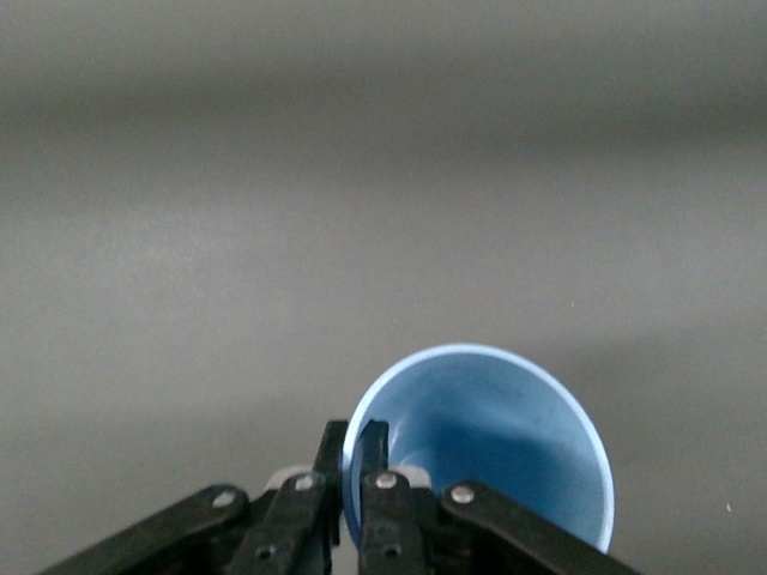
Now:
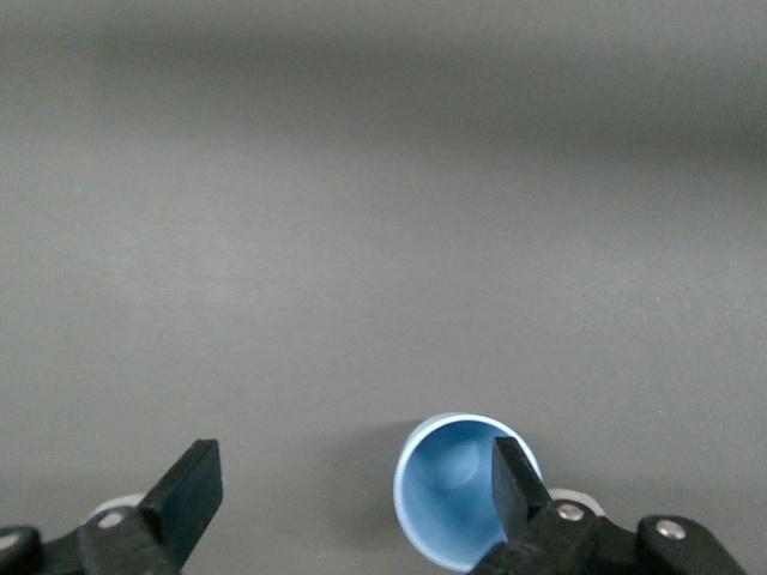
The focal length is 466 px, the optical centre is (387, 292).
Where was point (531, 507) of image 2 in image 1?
on the gripper
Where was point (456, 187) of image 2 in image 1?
[359, 226]
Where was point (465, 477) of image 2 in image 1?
hidden
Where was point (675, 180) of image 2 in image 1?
[577, 183]
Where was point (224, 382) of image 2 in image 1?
[173, 450]
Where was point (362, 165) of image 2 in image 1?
[263, 218]
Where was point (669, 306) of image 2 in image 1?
[579, 312]
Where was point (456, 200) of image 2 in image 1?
[361, 240]
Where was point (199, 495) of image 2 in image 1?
on the gripper
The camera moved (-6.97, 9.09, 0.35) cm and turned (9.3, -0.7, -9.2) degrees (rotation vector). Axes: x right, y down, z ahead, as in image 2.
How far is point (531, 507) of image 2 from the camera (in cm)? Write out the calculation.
Same point in image 1: it moves with the camera, so can't triangulate
Depth by eye ≈ 11.4 cm
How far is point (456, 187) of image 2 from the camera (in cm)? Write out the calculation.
Same point in image 1: (359, 226)
Lens distortion: small
Corrected for the turn = (359, 226) rotated by (-9.3, 0.7, 9.2) degrees = (370, 299)
Parallax in y = 299 - 187 = 112 px
Pixels from centre = 299 - 292 = 7 px
Depth = (focal length * move down - pixels from centre * move ahead) / parallax = (466 * 9.09 - 7 * 0.35) / 112 = (4235.94 - 2.45) / 112 = 4233.49 / 112 = 37.8 cm
